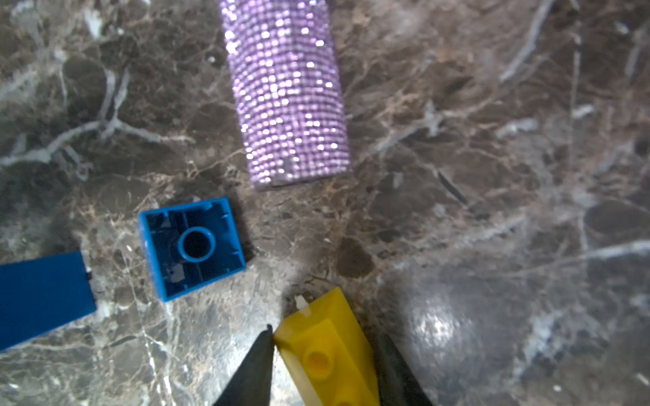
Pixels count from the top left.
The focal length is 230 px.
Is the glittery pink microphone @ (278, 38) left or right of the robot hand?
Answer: left
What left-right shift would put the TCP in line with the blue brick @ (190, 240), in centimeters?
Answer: left: 5.5 centimeters
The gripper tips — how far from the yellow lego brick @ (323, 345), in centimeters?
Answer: 1.4 centimeters
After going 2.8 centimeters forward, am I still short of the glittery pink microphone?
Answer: no
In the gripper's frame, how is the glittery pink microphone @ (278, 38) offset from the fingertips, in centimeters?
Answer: left: 1.3 centimeters; up: 9.9 centimeters; forward: 1.6 centimeters
